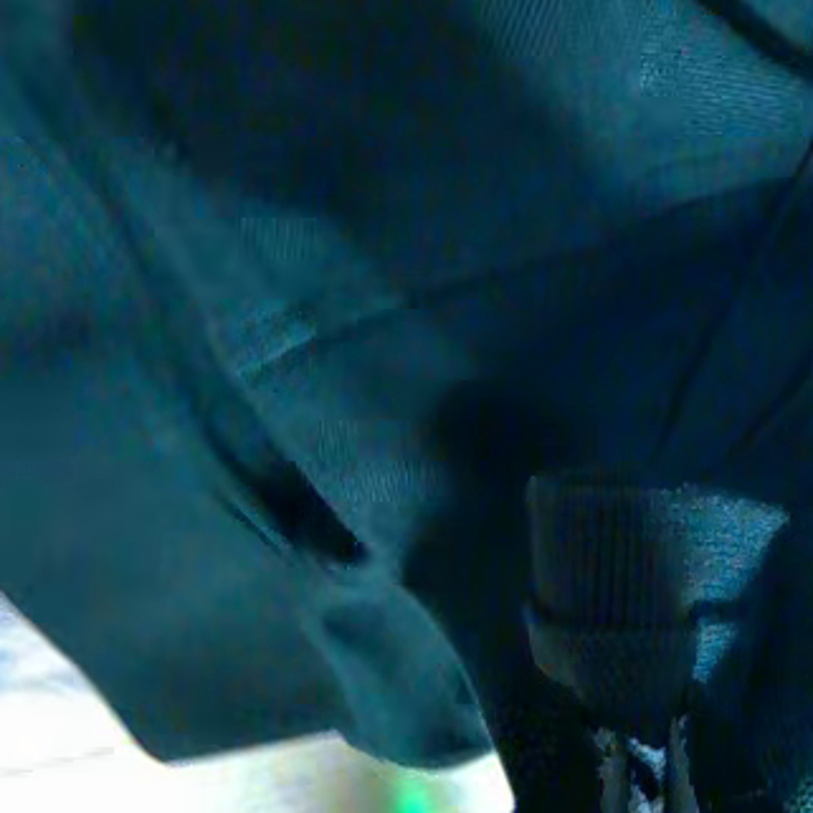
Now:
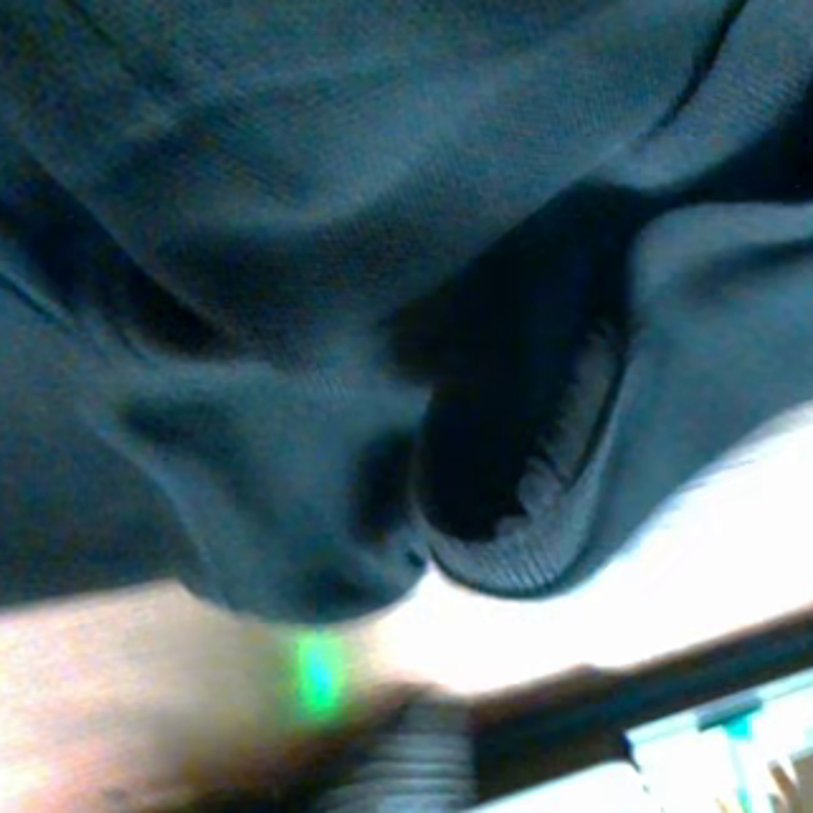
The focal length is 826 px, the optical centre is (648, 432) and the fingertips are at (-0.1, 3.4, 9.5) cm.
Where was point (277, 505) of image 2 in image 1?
[410, 682]
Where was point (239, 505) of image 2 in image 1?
[385, 683]
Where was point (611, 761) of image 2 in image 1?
out of view
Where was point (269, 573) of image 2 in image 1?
[401, 731]
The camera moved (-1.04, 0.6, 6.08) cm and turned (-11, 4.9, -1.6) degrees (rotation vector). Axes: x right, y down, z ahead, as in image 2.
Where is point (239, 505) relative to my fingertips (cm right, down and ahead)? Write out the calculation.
Same point in image 1: (385, 683)
Lens distortion: small
With the camera's turn undone = (385, 683) rotated by (11, -4.9, 1.6) degrees = (312, 514)
Shift in x = 312 - 239 = 73 px
Pixels from centre = 312 - 648 = -336 px
Depth = (focal length * move right - pixels from centre * move ahead) / shift = (826 * (-1.04) - (-336) * 6.08) / 73 = (-859.04 - (-2042.88)) / 73 = 1183.84 / 73 = 16.2 cm
Right of the camera = (x - centre x) * depth / focal length = (239 - 648) * 16.2 / 826 = -8.0 cm
Down from the camera = (y - centre y) * depth / focal length = (505 - 432) * 16.2 / 826 = 1.4 cm
From the fingertips = (right, down, depth) - fingertips = (-8.0, 1.4, 16.2) - (-0.1, 3.4, 9.5) = (-7.9, -2.0, 6.7) cm
Between the fingers? no
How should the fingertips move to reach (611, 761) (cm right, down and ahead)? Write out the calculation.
Same point in image 1: out of view, so can't triangulate
Depth by eye ~ 26.6 cm
Right of the camera = (x - centre x) * depth / focal length = (611 - 648) * 26.6 / 826 = -1.2 cm
Down from the camera = (y - centre y) * depth / focal length = (761 - 432) * 26.6 / 826 = 10.6 cm
From the fingertips = (right, down, depth) - fingertips = (-1.2, 10.6, 26.6) - (-0.1, 3.4, 9.5) = (-1.1, 7.2, 17.1) cm
Between the fingers? no
